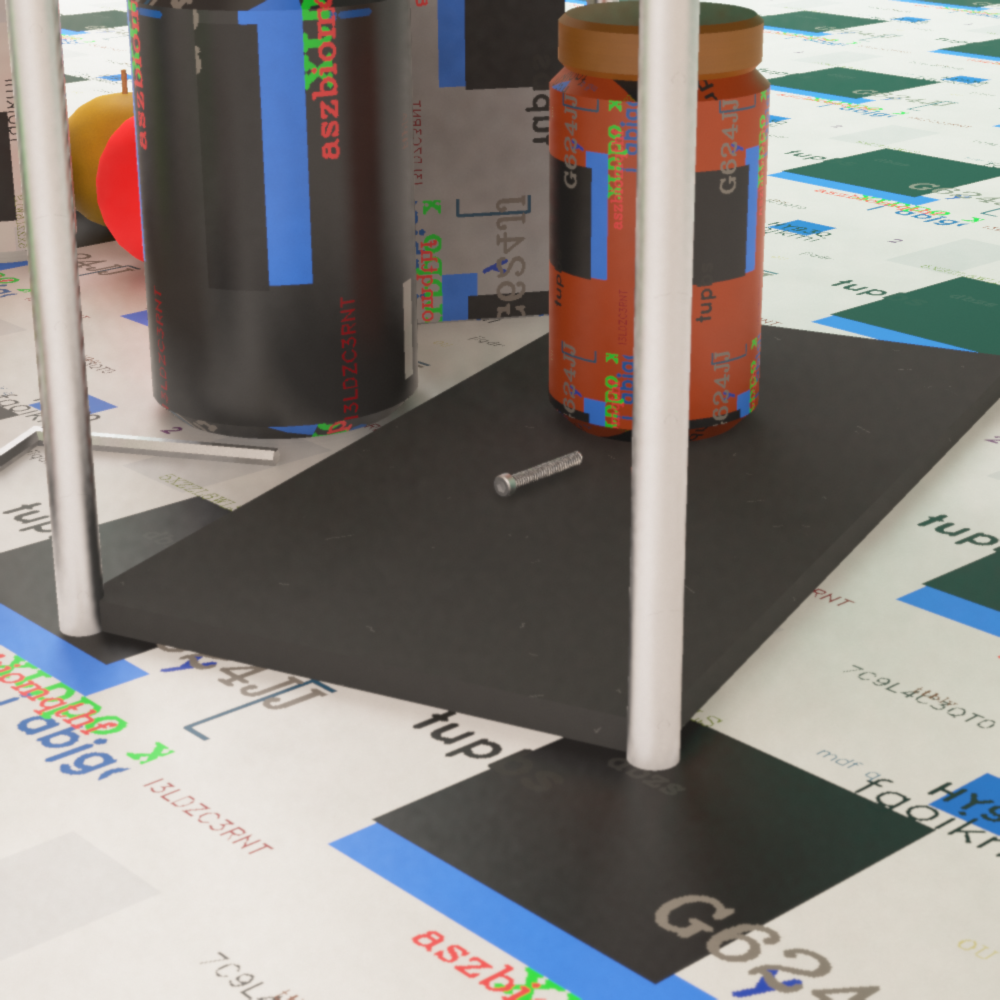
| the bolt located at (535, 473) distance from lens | 58.7 centimeters |
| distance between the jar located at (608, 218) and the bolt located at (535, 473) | 7.6 centimeters |
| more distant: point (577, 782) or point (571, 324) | point (571, 324) |
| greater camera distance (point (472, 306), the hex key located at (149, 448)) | point (472, 306) |
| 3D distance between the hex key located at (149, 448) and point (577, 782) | 24.0 centimeters |
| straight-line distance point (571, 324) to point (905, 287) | 24.4 centimeters |
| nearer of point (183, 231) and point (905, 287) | point (183, 231) |
